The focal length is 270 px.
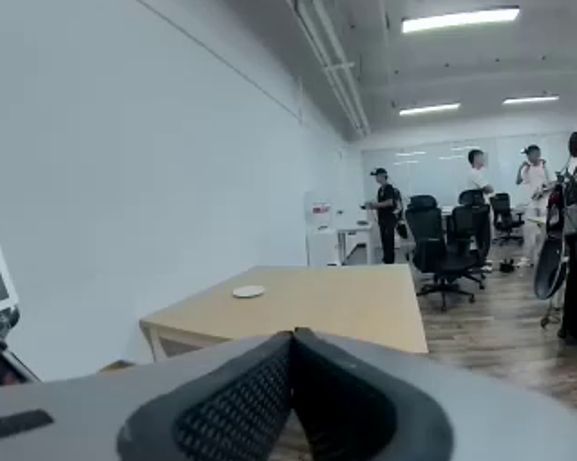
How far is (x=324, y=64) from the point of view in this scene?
2.608 m

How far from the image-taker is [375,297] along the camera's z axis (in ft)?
3.529

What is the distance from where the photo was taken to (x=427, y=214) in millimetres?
2739

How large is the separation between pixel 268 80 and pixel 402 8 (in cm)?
228.4

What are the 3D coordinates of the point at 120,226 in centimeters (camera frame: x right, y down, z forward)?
(-62.2, -0.1, 93.1)

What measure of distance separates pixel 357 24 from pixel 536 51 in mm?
3453

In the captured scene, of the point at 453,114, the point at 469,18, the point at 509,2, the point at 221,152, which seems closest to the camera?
the point at 221,152

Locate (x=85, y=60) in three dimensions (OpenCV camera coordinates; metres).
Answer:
(-0.727, -0.575, 0.727)

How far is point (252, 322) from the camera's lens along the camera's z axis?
3.082 ft

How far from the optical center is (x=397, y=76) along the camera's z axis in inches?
181.93

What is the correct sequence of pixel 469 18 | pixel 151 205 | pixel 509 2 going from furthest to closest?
pixel 509 2
pixel 469 18
pixel 151 205

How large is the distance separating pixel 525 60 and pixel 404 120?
272.2 cm

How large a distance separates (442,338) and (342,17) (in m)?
3.829

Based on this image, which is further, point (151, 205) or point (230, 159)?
point (230, 159)

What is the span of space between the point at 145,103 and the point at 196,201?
523 millimetres

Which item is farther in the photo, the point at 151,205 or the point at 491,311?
the point at 491,311

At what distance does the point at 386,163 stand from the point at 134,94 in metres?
5.071

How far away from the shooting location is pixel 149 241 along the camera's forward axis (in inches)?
41.80

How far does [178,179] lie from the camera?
121.6 centimetres

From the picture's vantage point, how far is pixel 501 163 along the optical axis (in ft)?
14.962

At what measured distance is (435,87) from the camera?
15.304ft

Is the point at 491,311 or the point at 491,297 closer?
the point at 491,311

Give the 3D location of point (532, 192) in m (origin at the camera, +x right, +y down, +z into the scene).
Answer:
(3.295, -0.420, 2.907)
